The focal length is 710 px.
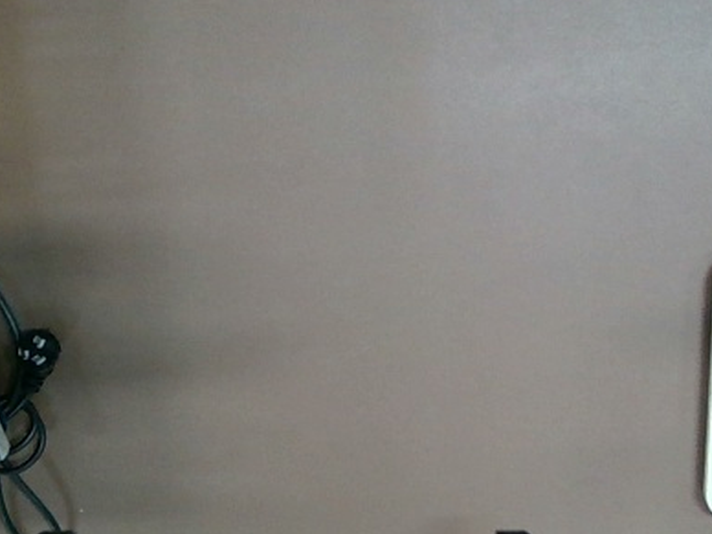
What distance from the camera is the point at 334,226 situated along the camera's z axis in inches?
23.60

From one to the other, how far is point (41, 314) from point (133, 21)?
0.845ft

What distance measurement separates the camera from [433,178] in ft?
1.942

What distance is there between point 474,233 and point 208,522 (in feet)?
1.171

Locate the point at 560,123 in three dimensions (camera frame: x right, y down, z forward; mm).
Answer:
(167, -117, 583)

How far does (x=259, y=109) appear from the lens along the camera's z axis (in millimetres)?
581

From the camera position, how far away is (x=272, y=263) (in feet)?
1.984

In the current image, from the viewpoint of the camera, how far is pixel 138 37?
57.2 centimetres

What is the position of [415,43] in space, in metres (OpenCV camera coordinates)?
(0.048, -0.179, 0.573)

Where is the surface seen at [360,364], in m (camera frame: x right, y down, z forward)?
(0.004, 0.086, 0.624)

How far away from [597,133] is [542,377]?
21.4 cm

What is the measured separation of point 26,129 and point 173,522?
36.8cm

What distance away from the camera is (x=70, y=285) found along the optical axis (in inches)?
23.86

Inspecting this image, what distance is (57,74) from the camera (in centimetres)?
57.5

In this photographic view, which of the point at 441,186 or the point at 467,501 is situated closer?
the point at 441,186

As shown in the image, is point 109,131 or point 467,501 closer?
point 109,131

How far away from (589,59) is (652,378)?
283mm

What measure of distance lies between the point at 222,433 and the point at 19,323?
19.9 centimetres

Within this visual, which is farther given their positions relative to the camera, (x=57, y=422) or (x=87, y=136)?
(x=57, y=422)

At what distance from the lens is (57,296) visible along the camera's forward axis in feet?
1.994

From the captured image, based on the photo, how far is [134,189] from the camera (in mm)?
591
